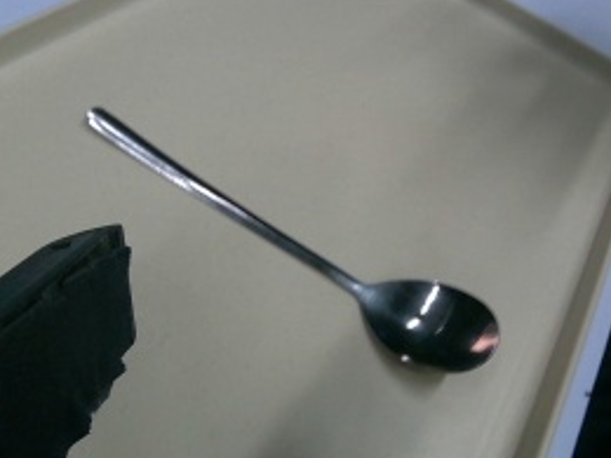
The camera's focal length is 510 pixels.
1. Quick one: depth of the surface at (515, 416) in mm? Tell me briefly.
Approximately 182 mm.
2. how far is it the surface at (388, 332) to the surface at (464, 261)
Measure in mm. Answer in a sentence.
The distance is about 53 mm.
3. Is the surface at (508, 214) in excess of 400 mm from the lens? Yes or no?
no
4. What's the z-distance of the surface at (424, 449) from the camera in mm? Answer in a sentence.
The camera is 170 mm from the surface at (424, 449).
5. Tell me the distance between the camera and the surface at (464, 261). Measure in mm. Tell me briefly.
217 mm or so.
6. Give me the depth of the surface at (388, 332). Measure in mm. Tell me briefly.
Depth: 188 mm.
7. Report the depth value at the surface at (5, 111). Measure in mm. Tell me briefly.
Maybe 211 mm.
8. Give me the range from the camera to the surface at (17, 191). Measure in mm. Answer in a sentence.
The depth is 193 mm.
